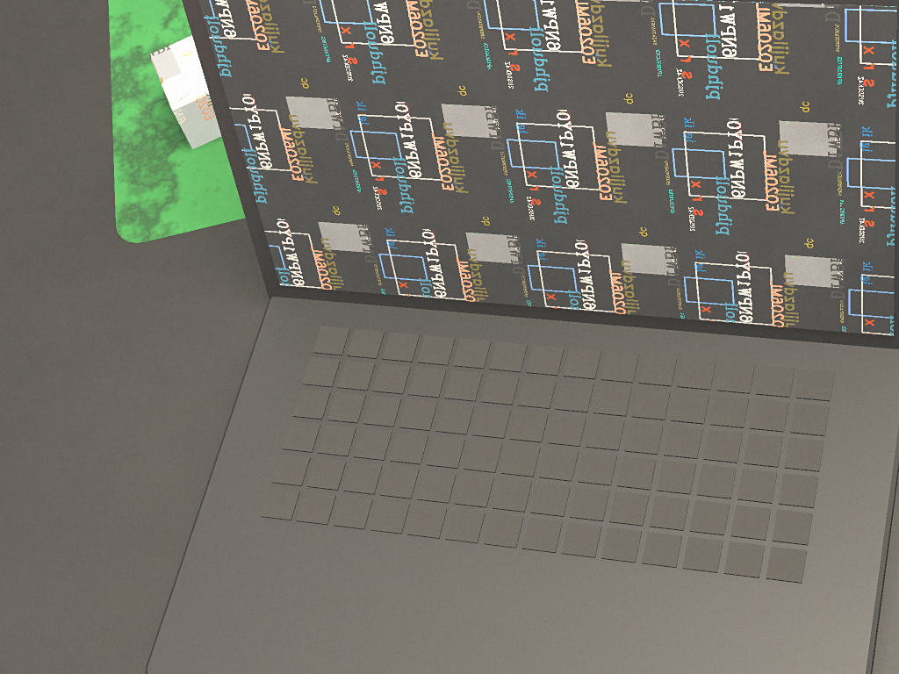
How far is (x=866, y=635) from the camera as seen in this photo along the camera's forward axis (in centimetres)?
82.8

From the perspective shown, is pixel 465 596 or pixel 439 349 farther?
pixel 439 349

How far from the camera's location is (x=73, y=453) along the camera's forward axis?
98.8 cm

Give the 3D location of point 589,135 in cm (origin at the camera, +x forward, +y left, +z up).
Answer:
(86.4, -6.4, 9.2)

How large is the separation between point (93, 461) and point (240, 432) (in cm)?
8.4

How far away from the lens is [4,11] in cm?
118.2

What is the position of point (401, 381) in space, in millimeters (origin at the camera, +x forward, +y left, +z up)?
(952, 24, -22)

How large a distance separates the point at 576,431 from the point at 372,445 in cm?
10.1

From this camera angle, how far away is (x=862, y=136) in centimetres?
82.1

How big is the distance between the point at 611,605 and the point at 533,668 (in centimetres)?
4.6

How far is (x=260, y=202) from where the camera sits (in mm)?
953

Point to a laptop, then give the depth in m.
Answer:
(554, 339), 0.947 m

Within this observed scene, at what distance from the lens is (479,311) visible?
96.4 cm

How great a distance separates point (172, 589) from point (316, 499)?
0.268 feet

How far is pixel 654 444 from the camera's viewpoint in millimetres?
902

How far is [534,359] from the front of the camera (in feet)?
3.09

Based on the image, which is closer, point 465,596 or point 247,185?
point 465,596

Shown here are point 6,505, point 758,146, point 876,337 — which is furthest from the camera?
point 6,505
